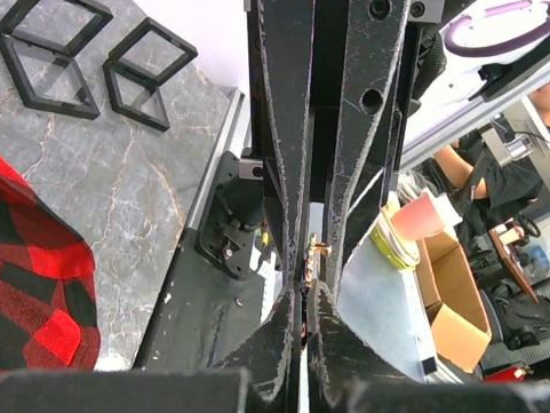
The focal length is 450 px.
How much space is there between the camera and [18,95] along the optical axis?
1.299 feet

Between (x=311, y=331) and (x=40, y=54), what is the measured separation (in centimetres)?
43.5

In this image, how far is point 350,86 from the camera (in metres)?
0.16

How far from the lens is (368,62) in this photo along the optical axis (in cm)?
16.3

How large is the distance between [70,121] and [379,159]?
13.26 inches

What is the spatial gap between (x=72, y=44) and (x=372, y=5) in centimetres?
38.6

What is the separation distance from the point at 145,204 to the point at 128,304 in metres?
0.12

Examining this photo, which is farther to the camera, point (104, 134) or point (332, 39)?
point (104, 134)

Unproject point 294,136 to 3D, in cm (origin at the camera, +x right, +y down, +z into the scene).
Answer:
(0.7, -2.5, 16.5)

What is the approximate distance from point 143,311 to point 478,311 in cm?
92.6

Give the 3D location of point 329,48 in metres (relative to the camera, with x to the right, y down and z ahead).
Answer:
(0.022, -0.062, 0.179)

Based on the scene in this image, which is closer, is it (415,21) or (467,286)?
(415,21)

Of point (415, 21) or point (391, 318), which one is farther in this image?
point (391, 318)

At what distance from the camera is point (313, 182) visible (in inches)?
8.15

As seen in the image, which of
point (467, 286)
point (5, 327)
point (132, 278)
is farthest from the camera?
point (467, 286)

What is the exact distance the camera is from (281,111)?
166 mm

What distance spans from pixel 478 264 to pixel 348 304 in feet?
11.74

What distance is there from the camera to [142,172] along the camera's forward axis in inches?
18.37

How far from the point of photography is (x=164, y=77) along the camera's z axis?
550 millimetres

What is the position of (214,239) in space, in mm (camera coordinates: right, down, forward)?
(-64, 36, 483)

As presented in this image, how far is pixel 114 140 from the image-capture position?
460mm

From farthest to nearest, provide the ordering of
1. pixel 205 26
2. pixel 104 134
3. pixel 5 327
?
1. pixel 205 26
2. pixel 104 134
3. pixel 5 327

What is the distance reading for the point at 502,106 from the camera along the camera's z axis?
2.393 ft
